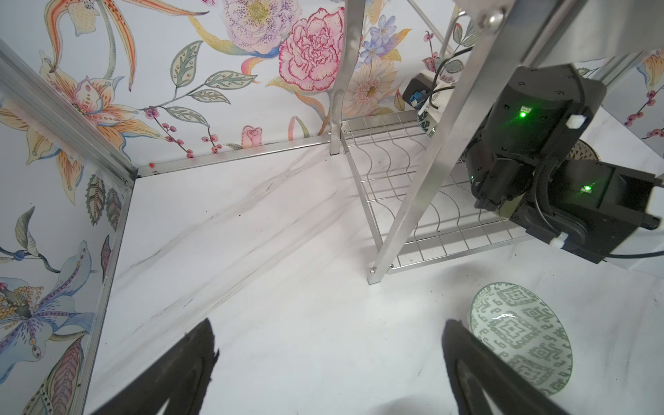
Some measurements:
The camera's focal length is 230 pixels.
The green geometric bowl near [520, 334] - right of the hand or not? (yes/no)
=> yes
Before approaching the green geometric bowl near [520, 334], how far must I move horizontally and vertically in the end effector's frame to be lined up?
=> 27.6 centimeters right, 21.7 centimeters down
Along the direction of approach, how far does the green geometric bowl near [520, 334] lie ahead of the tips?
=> 15.1 centimeters
